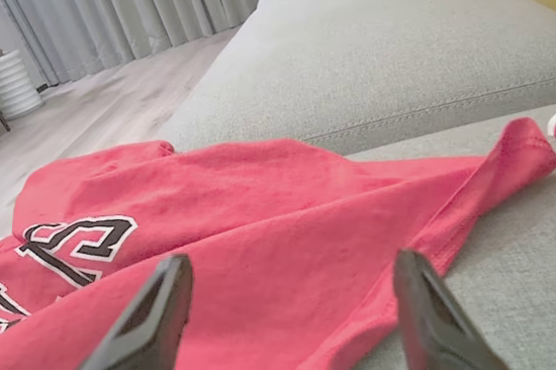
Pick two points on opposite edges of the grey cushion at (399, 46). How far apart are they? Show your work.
True size ~ 47.7 cm
Endpoints: (187, 99), (548, 10)
Size in pixels = sqrt((548 - 187)**2 + (99 - 10)**2) = 372 px
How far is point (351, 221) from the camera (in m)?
0.216
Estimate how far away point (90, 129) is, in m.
2.229
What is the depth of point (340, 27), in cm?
73.1
